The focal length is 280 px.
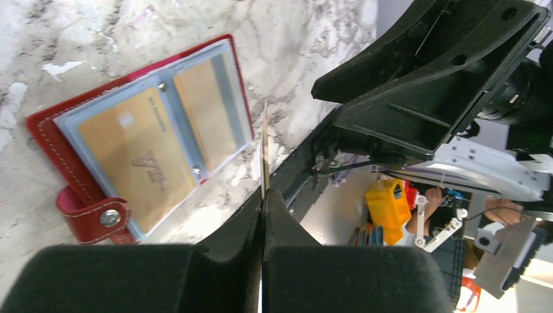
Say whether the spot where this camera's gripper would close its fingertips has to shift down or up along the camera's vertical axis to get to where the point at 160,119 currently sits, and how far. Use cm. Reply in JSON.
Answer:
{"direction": "up", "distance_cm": 4.6}

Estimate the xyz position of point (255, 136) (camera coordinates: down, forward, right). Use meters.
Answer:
(-0.025, 0.304, -0.026)

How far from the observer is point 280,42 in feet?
1.014

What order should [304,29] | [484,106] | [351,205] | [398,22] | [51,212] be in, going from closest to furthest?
[51,212], [484,106], [398,22], [304,29], [351,205]

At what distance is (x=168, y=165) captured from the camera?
0.200 m

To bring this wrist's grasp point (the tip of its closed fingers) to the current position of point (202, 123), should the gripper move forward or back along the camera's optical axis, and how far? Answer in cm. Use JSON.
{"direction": "forward", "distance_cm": 6.9}

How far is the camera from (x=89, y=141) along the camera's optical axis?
0.152m

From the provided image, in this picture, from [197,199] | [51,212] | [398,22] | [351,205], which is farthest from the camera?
[351,205]

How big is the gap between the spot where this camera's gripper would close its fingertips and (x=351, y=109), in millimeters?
78

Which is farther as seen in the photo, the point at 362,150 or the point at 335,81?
the point at 362,150

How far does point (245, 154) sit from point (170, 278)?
0.265 meters

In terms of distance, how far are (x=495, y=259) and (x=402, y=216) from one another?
0.788ft

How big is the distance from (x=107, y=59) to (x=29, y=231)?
10.1 centimetres

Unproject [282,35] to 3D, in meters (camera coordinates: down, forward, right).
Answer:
(-0.137, 0.310, 0.003)

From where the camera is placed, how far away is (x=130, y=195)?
17.8cm

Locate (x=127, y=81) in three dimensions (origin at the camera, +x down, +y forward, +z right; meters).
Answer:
(-0.048, 0.170, -0.092)

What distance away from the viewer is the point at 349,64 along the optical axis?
0.208 metres

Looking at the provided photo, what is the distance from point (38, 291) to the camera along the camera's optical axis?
3.0 cm

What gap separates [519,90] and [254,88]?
0.720ft

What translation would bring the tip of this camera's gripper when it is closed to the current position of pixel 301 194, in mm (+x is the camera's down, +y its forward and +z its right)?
(33, 275, 41)

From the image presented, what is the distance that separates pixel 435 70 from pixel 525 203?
43.6 cm

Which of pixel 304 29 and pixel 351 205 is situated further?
pixel 351 205

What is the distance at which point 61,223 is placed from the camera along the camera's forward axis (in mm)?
157

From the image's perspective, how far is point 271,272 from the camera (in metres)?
0.032

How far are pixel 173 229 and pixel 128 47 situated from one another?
13.8 cm

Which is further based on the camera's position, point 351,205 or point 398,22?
point 351,205

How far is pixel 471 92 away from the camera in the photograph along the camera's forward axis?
17.9cm
